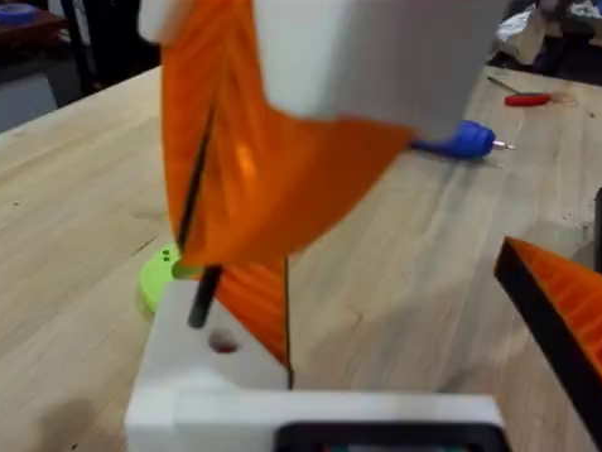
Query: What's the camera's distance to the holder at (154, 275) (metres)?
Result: 0.37 metres.
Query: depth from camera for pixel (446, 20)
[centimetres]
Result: 7 centimetres.
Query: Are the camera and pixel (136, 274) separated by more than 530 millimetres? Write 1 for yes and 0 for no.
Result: 0
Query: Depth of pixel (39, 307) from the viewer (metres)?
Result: 0.37 metres.
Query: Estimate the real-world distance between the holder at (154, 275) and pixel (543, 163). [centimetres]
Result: 50 centimetres.
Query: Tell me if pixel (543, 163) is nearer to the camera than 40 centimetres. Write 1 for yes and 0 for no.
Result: 0
